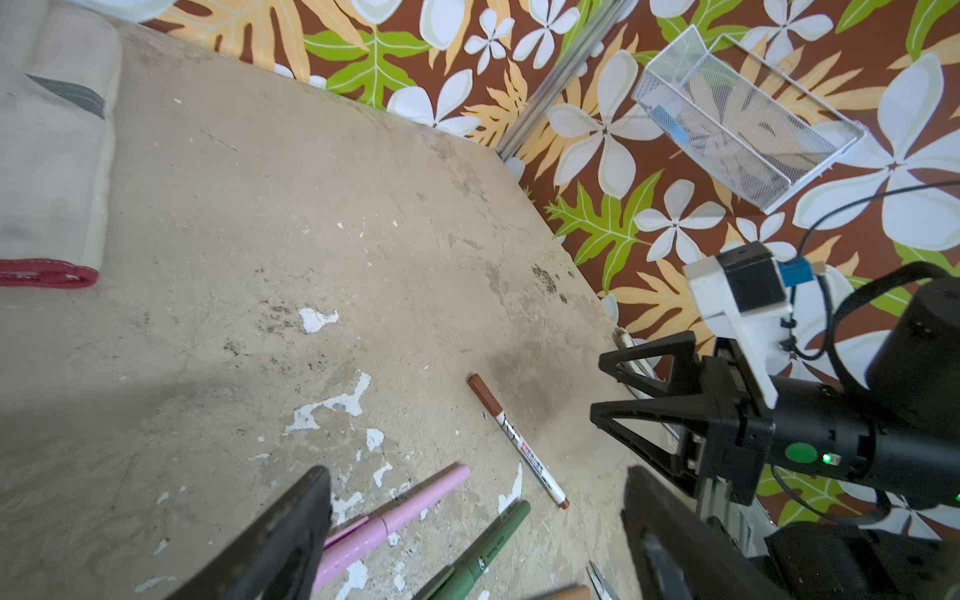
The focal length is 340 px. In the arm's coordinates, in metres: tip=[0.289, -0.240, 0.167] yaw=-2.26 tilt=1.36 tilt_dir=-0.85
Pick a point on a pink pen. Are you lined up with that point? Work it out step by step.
Pink pen: at (355, 542)
Going straight down, the gripper lands at: (305, 583)
Offset right in the picture ≈ 0.020 m
Offset up in the picture ≈ 0.019 m
Picture right, in the arm's axes = (cos(yaw), sin(yaw)) = (cos(-2.26), sin(-2.26)) = (-0.636, -0.772)
Picture up, in the arm's axes = (-sin(yaw), cos(yaw)) = (0.772, -0.636)
Move = offset right * picture right + offset up * picture up = 0.020 * (-0.636, -0.772) + 0.019 * (0.772, -0.636) = (0.002, -0.028) m
Goal = tip + move = (0.289, -0.240) + (0.002, -0.028) = (0.291, -0.268) m
Length of the move = sqrt(0.002^2 + (-0.028)^2) = 0.028 m
Lined up (within 0.02 m)? 0.028 >= 0.02, so no
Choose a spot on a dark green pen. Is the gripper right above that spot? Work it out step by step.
Dark green pen: at (508, 519)
Going straight down, the gripper lands at: (305, 583)
Offset right in the picture ≈ 0.141 m
Offset up in the picture ≈ 0.050 m
Picture right, in the arm's axes = (cos(yaw), sin(yaw)) = (cos(-2.26), sin(-2.26)) = (-0.636, -0.772)
Picture up, in the arm's axes = (-sin(yaw), cos(yaw)) = (0.772, -0.636)
Move = offset right * picture right + offset up * picture up = 0.141 * (-0.636, -0.772) + 0.050 * (0.772, -0.636) = (-0.051, -0.141) m
Goal = tip + move = (0.289, -0.240) + (-0.051, -0.141) = (0.238, -0.381) m
Length of the move = sqrt((-0.051)^2 + (-0.141)^2) = 0.150 m
Lined up (within 0.02 m)? 0.150 >= 0.02, so no
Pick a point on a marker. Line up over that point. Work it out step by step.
Marker: at (478, 386)
Going straight down, the gripper lands at: (305, 583)
Offset right in the picture ≈ 0.106 m
Offset up in the picture ≈ 0.150 m
Picture right, in the arm's axes = (cos(yaw), sin(yaw)) = (cos(-2.26), sin(-2.26)) = (-0.636, -0.772)
Picture up, in the arm's axes = (-sin(yaw), cos(yaw)) = (0.772, -0.636)
Move = offset right * picture right + offset up * picture up = 0.106 * (-0.636, -0.772) + 0.150 * (0.772, -0.636) = (0.048, -0.177) m
Goal = tip + move = (0.289, -0.240) + (0.048, -0.177) = (0.337, -0.417) m
Length of the move = sqrt(0.048^2 + (-0.177)^2) = 0.183 m
Lined up before moving (within 0.02 m)? 0.183 >= 0.02, so no
